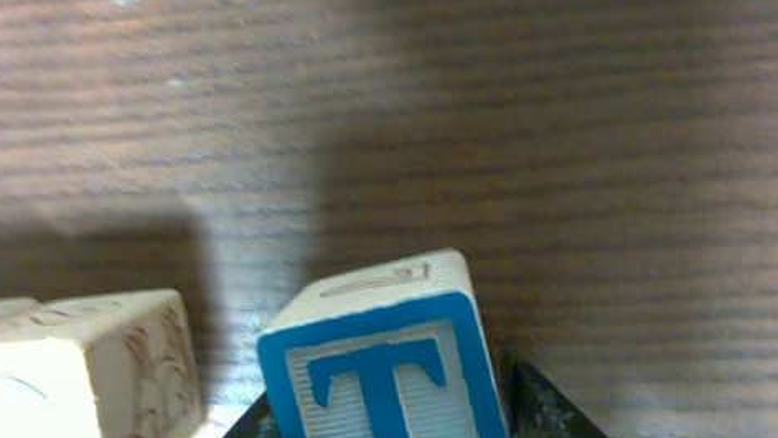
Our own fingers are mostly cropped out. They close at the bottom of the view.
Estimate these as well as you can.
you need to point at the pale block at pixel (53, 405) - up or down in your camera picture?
up
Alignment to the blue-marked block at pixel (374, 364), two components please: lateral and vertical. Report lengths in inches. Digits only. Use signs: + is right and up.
(-0.1, +0.9)
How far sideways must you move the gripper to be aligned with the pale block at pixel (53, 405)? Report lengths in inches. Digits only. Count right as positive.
-1.9
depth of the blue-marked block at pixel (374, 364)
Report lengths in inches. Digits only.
2.9
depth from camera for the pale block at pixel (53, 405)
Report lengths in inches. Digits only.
3.0
